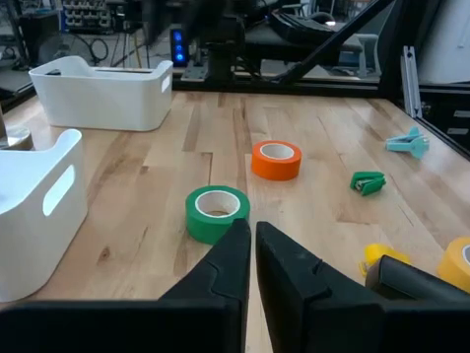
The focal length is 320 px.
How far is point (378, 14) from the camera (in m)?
0.626
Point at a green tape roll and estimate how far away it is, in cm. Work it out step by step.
Location: (217, 203)
Opposite edges: (188, 229), (238, 191)
Span in the image = √((238 - 188)² + (229 - 191)²) = 63 px
Physical span ≈ 6.3 cm
Distance = focal length × physical span / span in the image = 320 × 6.3 / 63 = 32.0 cm
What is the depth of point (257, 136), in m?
0.496
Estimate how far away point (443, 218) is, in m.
0.337
